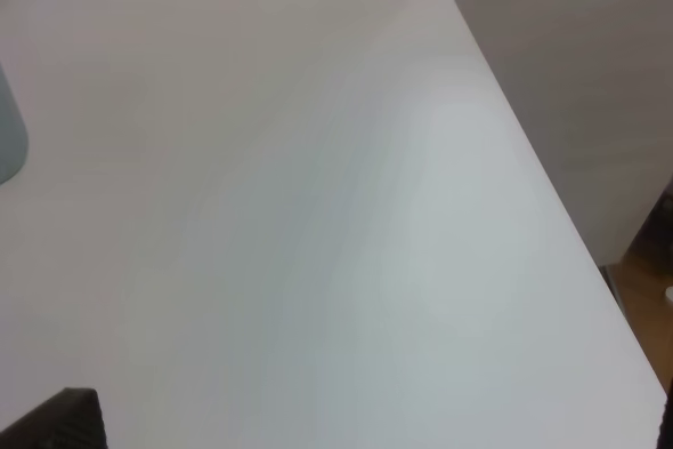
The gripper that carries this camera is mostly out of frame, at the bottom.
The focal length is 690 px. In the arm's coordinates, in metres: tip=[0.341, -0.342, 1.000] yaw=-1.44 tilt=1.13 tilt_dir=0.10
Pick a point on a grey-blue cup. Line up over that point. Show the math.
Grey-blue cup: at (14, 136)
Going straight down, the gripper lands: below the picture
Error right in the picture ≈ -0.210 m
Error up in the picture ≈ 0.316 m
Picture right, in the arm's axes = (cos(yaw), sin(yaw)) = (cos(-1.44), sin(-1.44)) = (0.130, -0.991)
Picture up, in the arm's axes = (-sin(yaw), cos(yaw)) = (0.991, 0.130)
Move = error right * picture right + error up * picture up = -0.210 * (0.130, -0.991) + 0.316 * (0.991, 0.130) = (0.286, 0.249) m
Target = tip + move = (0.341, -0.342) + (0.286, 0.249) = (0.627, -0.093) m
Length of the move = sqrt(0.286^2 + 0.249^2) = 0.379 m
Lined up before moving (within 0.02 m)? 0.379 >= 0.02, so no
